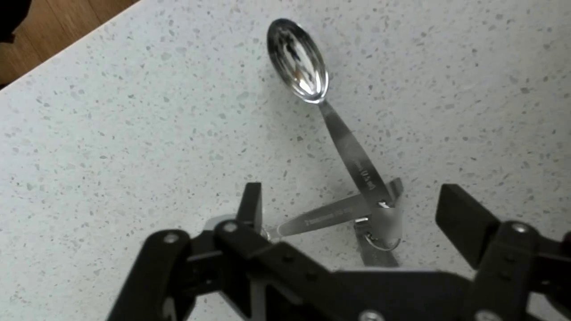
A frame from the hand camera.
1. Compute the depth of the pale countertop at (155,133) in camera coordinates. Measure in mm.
about 215 mm
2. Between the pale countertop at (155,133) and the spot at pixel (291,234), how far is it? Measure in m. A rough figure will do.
about 0.11 m
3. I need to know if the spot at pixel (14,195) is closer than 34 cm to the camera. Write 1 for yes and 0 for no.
1
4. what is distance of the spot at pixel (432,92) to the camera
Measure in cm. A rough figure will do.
about 19 cm
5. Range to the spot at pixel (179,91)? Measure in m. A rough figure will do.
about 0.21 m
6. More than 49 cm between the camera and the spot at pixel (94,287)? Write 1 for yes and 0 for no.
0
